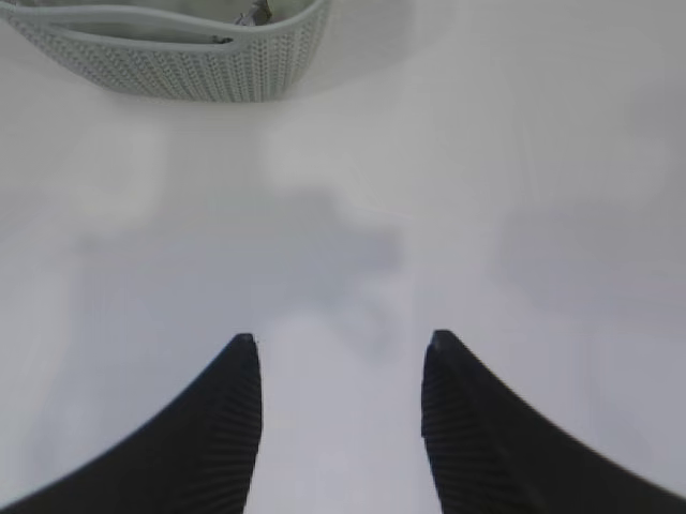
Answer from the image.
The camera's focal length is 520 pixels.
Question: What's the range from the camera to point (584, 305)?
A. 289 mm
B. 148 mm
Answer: A

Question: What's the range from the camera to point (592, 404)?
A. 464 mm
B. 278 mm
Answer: B

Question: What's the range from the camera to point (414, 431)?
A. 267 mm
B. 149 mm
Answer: A

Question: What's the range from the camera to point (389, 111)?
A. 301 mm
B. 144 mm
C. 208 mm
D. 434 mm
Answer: A

